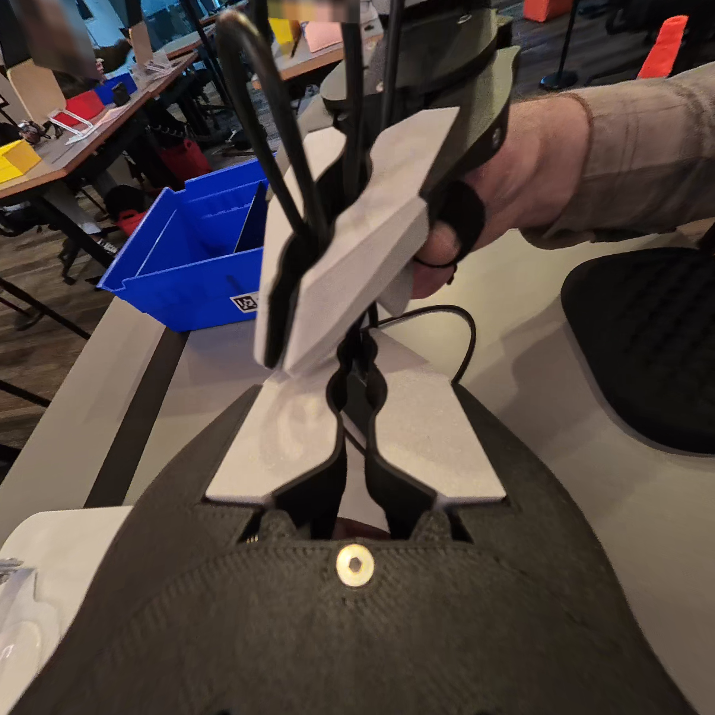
Input: camera to the point at column 352, row 155 distance pls
Use millimeters. Leave out the unit.
Output: 95
Input: Checking: how far is the point at column 363, row 597 from my camera right now? Use millimeters. Leave out the unit.
Output: 45
Input: Checking: how far is the point at column 194, row 226 from my camera right now? Use millimeters. Leave out the unit.
Output: 480
Input: Report the depth value at the point at column 685, row 320. Use millimeters. Leave out the unit.
Output: 233
Input: For my depth test, please say which of the point at column 6, row 312 and the point at column 313, row 284 is the farther object.
Output: point at column 6, row 312
Input: The point at column 656, row 556 is how far from the camera? Use millimeters. Leave out the unit.
Output: 180
